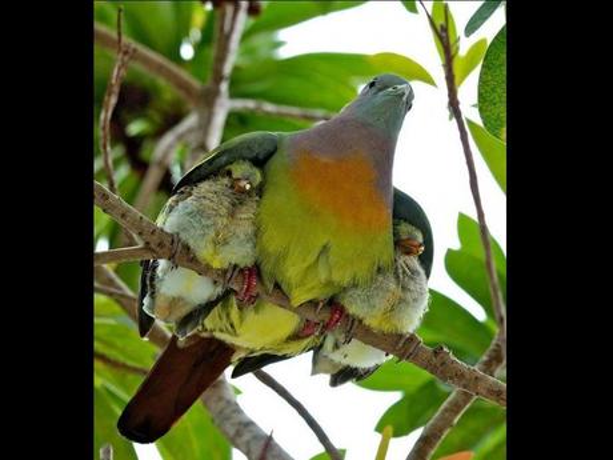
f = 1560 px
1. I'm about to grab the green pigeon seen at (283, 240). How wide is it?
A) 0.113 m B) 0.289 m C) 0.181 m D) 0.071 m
A) 0.113 m
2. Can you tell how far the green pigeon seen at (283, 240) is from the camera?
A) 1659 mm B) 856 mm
B) 856 mm
